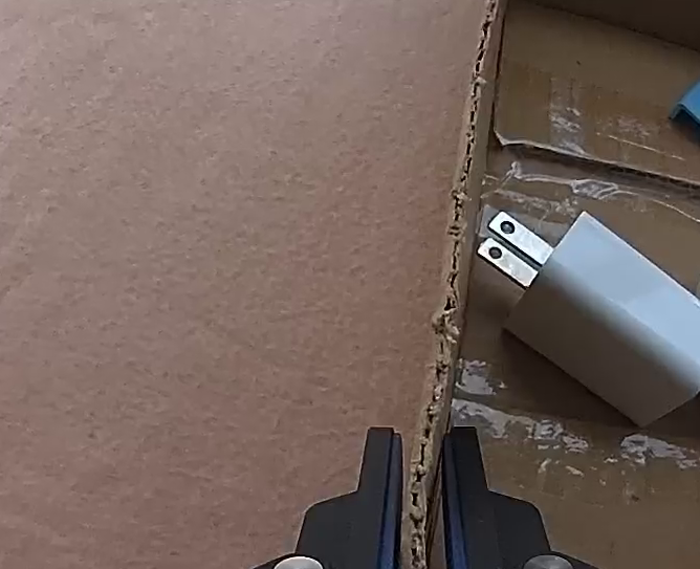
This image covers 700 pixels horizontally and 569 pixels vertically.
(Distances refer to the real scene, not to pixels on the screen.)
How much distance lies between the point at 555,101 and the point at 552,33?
3.6 cm

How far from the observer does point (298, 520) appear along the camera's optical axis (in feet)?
0.48

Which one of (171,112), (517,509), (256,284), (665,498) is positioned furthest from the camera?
(171,112)

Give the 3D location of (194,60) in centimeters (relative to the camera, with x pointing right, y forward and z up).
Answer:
(-5.5, 21.1, 7.7)

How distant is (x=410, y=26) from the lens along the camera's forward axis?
222 mm

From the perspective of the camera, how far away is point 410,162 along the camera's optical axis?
193 mm

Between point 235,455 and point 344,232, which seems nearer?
point 235,455

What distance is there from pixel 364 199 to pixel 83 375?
0.306ft

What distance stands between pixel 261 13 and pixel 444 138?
0.09m

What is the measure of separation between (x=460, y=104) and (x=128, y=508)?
15.8cm

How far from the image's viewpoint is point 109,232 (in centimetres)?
17.9

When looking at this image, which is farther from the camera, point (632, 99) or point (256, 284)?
point (632, 99)

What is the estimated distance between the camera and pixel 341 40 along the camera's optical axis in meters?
0.22

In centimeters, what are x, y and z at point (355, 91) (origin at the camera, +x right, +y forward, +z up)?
(0.1, 20.6, 6.3)

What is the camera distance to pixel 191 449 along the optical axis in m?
0.15

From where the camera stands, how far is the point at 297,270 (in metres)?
0.17

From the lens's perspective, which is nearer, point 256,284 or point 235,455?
point 235,455

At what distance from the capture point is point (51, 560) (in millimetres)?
138

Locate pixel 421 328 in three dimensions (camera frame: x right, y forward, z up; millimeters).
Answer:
(19, 169, -12)

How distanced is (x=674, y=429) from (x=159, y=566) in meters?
0.13

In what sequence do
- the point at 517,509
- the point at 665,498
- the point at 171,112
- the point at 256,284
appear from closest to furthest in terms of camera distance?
the point at 517,509 → the point at 665,498 → the point at 256,284 → the point at 171,112

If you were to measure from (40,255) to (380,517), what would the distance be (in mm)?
134

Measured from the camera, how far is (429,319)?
170 mm
